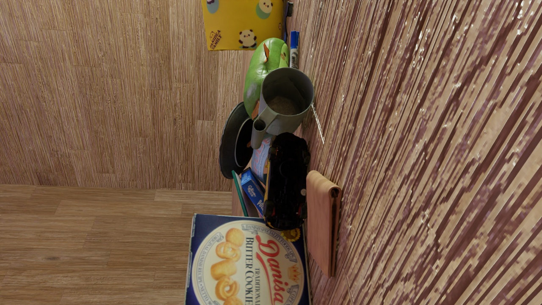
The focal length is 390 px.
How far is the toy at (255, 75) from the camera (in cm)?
80.6
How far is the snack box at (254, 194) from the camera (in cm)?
81.9
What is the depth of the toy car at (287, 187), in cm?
61.5
